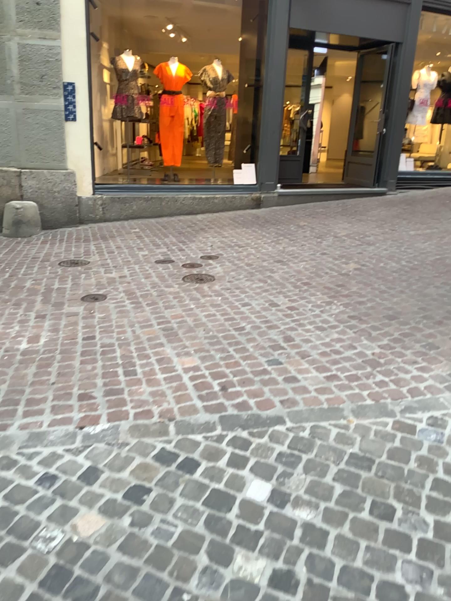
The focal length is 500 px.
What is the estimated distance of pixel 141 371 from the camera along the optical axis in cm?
270

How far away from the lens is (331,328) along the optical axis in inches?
127

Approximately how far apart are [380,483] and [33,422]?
149 cm

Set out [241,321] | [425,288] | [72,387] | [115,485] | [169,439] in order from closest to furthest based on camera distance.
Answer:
[115,485] → [169,439] → [72,387] → [241,321] → [425,288]

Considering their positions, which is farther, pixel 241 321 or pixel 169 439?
pixel 241 321

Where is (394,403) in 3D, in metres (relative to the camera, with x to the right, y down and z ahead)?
(0.81, 0.53, 2.38)

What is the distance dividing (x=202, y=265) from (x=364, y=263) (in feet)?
5.00

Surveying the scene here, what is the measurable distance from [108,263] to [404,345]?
2.99m

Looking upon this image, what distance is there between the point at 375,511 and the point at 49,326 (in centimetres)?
238

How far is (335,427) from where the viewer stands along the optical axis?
220 cm

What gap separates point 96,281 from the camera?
429 cm

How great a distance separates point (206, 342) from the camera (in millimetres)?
3043

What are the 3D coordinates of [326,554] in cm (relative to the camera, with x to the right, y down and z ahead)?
(32, 83, 158)

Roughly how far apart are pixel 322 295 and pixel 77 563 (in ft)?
8.89

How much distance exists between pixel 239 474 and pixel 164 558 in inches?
17.7

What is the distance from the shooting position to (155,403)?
7.81 feet

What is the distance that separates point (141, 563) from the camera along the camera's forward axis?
5.07 ft

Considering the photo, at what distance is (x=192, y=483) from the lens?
1865 mm

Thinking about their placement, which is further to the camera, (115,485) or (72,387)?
(72,387)

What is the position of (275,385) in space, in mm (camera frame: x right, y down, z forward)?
(257, 467, 2547)

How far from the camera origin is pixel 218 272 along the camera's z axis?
4477 millimetres

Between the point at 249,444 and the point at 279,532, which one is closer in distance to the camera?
the point at 279,532

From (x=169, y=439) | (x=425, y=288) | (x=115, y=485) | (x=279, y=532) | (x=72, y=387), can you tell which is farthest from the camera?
(x=425, y=288)
